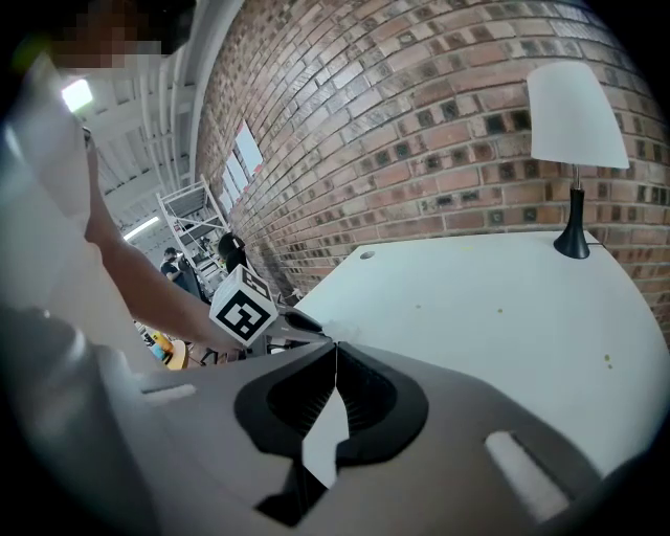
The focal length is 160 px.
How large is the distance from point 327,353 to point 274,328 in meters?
0.15

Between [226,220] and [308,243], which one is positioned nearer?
[308,243]

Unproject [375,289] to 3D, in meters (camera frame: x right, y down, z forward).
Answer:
(0.096, 0.056, 0.371)

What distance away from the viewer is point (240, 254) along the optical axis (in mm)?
1083

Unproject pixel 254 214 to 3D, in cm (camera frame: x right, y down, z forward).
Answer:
(-65.0, -42.1, 115.3)

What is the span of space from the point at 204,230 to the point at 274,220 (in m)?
1.53

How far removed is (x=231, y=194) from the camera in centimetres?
124.0

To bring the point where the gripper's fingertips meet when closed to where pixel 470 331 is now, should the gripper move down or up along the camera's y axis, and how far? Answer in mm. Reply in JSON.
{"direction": "down", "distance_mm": 42}

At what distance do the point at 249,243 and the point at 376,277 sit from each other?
5.301ft

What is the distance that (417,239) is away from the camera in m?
0.51

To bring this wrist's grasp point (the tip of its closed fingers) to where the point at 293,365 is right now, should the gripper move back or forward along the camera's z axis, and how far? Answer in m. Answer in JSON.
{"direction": "back", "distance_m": 0.042}

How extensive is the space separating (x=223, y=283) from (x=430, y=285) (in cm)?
38.2

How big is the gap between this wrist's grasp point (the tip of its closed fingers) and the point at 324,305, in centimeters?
29.9

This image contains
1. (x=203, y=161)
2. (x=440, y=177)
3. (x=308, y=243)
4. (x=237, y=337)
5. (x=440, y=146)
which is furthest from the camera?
(x=203, y=161)

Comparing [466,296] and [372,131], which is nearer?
[466,296]

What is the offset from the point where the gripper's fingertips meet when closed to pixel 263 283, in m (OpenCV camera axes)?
(-0.110, -0.026, 0.134)

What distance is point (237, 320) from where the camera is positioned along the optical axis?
0.559 ft

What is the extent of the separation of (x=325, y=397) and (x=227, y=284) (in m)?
0.19

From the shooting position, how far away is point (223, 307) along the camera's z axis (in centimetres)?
16.3

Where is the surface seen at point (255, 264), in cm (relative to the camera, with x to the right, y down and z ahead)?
(-100.3, -2.4, 185.7)

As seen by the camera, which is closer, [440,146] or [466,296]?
[466,296]

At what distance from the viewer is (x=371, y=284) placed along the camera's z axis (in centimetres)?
39.8

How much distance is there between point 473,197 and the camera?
1.078 ft

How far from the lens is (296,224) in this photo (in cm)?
88.9

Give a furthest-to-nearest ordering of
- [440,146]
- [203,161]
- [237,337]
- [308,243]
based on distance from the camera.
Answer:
[203,161] > [308,243] > [440,146] > [237,337]

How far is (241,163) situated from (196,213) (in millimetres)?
1969

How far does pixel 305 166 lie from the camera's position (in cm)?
61.7
